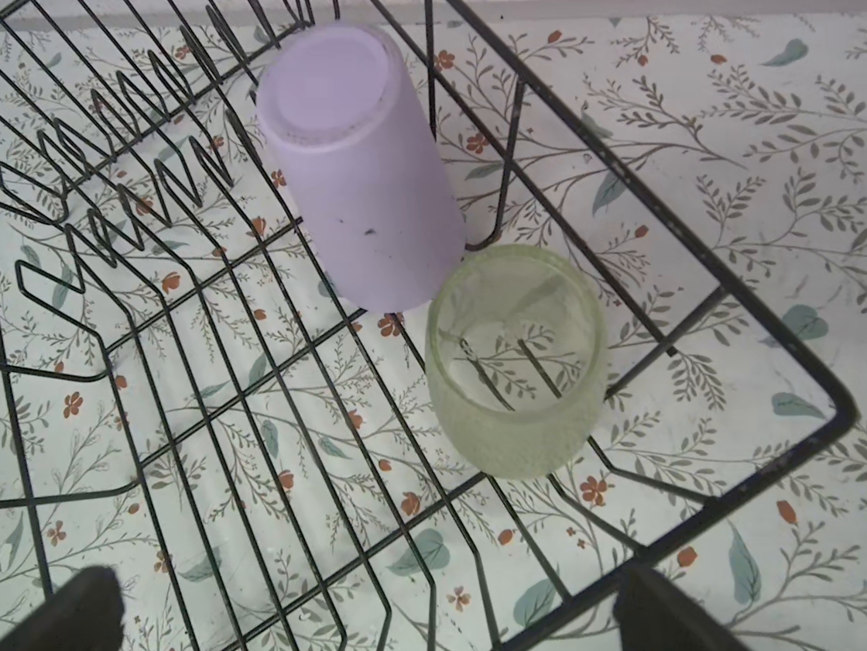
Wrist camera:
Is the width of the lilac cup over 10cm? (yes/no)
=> No.
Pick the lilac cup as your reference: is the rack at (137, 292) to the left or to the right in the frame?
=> left
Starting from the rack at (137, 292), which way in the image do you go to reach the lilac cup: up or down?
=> up
